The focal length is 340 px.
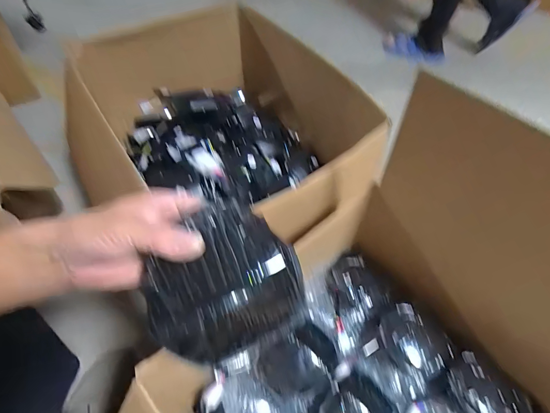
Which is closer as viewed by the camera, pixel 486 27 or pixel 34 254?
pixel 34 254

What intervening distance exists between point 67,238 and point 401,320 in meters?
0.500

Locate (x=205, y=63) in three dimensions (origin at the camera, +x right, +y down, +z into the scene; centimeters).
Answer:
(-20.0, -41.7, 100.4)

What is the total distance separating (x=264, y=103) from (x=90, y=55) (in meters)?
0.545

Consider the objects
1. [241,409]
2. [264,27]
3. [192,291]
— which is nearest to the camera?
[192,291]

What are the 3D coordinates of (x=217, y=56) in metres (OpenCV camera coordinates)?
(-0.162, -0.425, 0.971)

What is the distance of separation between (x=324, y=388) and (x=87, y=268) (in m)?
0.400

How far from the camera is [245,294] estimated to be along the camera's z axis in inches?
10.50

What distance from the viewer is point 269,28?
2.701 feet

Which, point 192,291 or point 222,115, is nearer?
point 192,291

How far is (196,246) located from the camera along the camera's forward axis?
26.8cm

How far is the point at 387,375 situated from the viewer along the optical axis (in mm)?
570

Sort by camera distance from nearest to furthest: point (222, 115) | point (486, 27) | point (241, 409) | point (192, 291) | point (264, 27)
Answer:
point (192, 291) < point (241, 409) < point (264, 27) < point (222, 115) < point (486, 27)

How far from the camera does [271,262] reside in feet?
0.880

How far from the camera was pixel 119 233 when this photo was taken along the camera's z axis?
0.269m

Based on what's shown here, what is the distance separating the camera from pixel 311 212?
22.30 inches

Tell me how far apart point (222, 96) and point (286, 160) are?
0.337m

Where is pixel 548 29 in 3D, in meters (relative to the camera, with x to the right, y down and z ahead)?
(1.130, -0.731, 1.342)

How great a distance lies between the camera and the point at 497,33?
1.404 m

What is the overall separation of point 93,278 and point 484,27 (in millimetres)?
1701

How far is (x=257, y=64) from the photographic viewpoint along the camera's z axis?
1.011 metres

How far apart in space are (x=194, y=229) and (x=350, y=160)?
0.368 meters

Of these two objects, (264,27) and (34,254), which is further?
(264,27)
